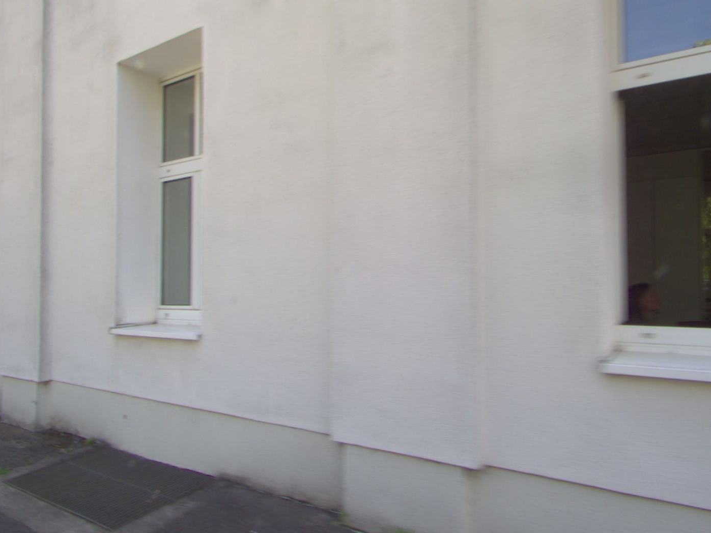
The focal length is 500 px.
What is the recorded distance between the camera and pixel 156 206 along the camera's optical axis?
4848mm

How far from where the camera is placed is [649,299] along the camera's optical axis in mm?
3658

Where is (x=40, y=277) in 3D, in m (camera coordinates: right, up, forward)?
(-3.07, -0.11, 5.11)

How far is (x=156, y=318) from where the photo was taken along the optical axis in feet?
15.8

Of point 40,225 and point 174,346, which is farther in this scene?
point 40,225

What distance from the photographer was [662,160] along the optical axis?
6476mm

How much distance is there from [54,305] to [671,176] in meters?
7.43

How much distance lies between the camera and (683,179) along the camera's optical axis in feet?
20.7

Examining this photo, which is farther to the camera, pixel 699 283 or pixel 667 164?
pixel 667 164

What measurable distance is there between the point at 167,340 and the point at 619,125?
3.46 meters

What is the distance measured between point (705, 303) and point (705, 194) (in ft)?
4.42

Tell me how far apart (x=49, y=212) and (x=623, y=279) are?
5.19 metres

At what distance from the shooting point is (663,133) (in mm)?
5585

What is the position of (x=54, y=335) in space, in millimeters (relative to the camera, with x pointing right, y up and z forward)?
(-2953, -654, 5130)

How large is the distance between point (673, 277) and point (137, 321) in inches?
241

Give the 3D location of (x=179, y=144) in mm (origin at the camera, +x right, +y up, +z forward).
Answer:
(-1735, 1160, 5098)

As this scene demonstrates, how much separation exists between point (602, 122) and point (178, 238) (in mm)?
4036

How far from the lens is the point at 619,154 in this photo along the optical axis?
2.57m

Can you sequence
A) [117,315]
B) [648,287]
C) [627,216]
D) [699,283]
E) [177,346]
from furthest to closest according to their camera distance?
1. [699,283]
2. [117,315]
3. [177,346]
4. [648,287]
5. [627,216]

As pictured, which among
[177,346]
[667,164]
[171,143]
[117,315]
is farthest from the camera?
[667,164]

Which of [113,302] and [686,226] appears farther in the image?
[686,226]

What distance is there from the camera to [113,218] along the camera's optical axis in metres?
4.57

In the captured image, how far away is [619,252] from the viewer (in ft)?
8.27
